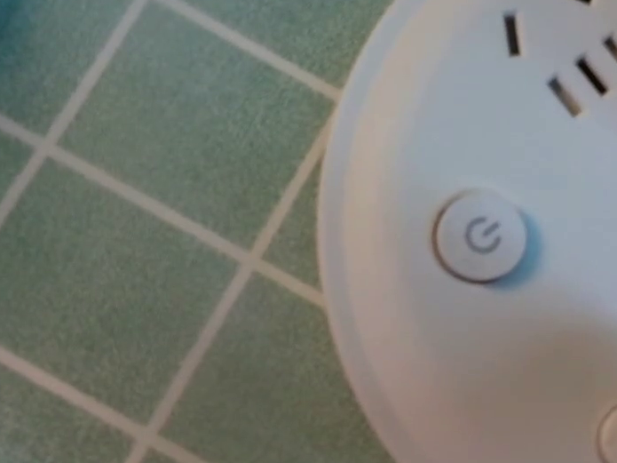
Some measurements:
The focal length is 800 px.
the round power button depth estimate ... 13 cm.
